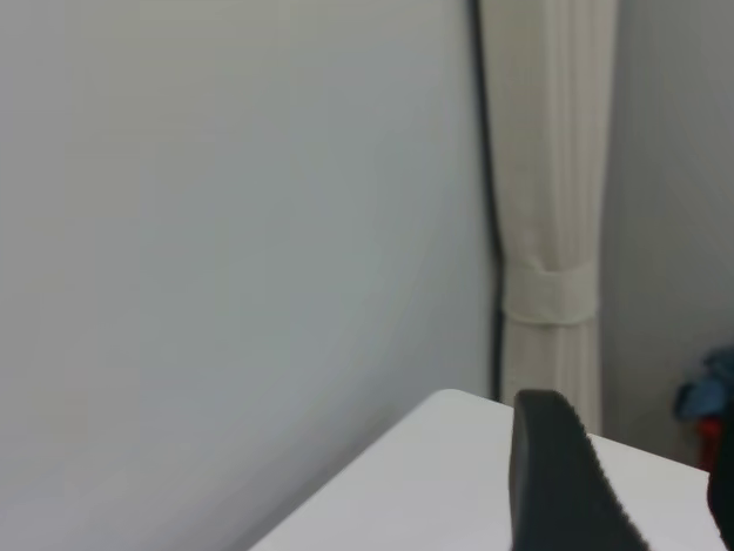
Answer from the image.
Q: How far does the camera sit from the surface at [119, 466] (cm)? No need to be exact.
A: 68cm
Q: Judging by depth only, is the tied cream curtain near [551, 226] nearer to the viewer than the surface at [85, 125]?
A: no
Q: How far away from the viewer does the surface at [334, 390] sit (cm)? No need to be exact.
A: 94cm
Q: depth of the surface at [29, 281]
Report lengths in cm. No need to be exact.
A: 58cm
Q: How distant is the surface at [334, 390] from the tied cream curtain near [551, 226] (cm)? No need to be exact.
A: 45cm
Q: how far is it the surface at [372, 45] to the surface at [150, 367]
Report lengths in cm. No need to be exact.
A: 46cm
